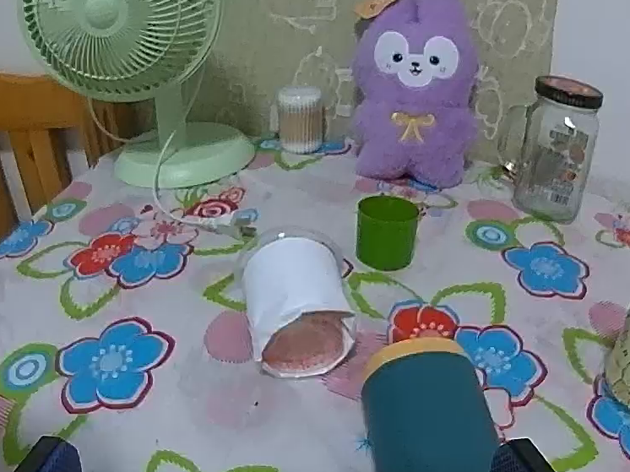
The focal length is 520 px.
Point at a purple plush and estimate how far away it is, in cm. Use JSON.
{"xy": [416, 62], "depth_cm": 49.8}
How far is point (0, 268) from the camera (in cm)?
45.6
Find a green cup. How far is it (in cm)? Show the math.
Pixel: (379, 214)
Endpoints: (357, 227), (415, 238)
Apparent size = sqrt((415 - 357)^2 + (238 - 227)^2) = 59 px
True size ≈ 4.8 cm
Distance from the camera = focal length * true size / apparent size = 520 * 4.8 / 59 = 42.3 cm
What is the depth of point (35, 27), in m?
0.44
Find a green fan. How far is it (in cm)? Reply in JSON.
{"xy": [121, 1], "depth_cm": 40.1}
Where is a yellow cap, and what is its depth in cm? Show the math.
Pixel: (431, 344)
Endpoints: (365, 365), (455, 342)
Apparent size = sqrt((455 - 365)^2 + (365 - 342)^2) = 93 px
True size ≈ 5.2 cm
Distance from the camera = focal length * true size / apparent size = 520 * 5.2 / 93 = 29.1 cm
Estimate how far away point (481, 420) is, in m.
0.24
